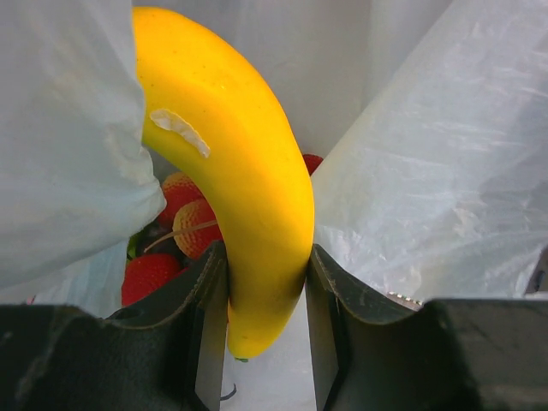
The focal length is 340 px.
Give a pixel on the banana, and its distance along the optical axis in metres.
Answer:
(244, 179), 0.108 metres

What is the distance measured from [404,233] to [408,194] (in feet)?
0.097

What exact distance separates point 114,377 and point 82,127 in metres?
0.083

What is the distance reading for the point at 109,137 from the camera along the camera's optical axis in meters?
0.106

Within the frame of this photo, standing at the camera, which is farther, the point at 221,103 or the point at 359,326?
the point at 221,103

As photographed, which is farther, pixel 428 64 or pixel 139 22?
pixel 428 64

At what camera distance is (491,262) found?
0.954ft

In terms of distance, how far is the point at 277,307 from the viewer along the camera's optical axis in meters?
0.142

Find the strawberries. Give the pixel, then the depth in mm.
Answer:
(195,229), 187 mm

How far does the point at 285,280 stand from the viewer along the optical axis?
13.2cm

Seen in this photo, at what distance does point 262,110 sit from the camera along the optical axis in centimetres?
10.6

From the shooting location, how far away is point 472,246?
282 millimetres

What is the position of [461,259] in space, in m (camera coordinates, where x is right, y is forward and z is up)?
(0.156, 0.279, -0.044)

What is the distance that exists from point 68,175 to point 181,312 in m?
0.071

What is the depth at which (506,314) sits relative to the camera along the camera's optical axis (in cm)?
3.4

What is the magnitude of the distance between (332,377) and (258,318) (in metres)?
0.067

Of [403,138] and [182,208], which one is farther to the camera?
[403,138]

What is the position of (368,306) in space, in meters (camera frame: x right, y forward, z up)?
(0.022, 0.078, -0.023)

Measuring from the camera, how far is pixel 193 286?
92 mm
